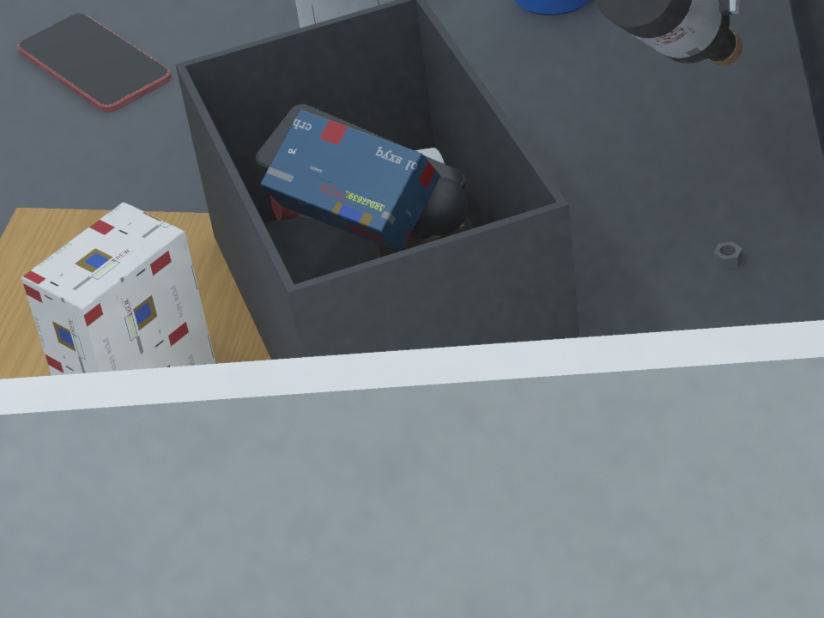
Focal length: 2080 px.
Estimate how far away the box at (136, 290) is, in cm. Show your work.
Actual span ≈ 11.6 cm
Endpoints: (33, 315), (195, 277)
Span in the image = √((195 - 33)² + (315 - 277)²) = 166 px
Distance from the camera = focal length × actual span / span in the image = 2080 × 11.6 / 166 = 145.3 cm
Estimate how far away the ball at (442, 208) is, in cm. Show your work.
Actual span ≈ 3.0 cm
Endpoints: (428, 201), (464, 219)
Span in the image = √((464 - 428)² + (219 - 201)²) = 40 px
Distance from the camera = focal length × actual span / span in the image = 2080 × 3.0 / 40 = 156.0 cm
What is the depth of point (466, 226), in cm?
166.7
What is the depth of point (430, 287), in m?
1.41
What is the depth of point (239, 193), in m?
1.46
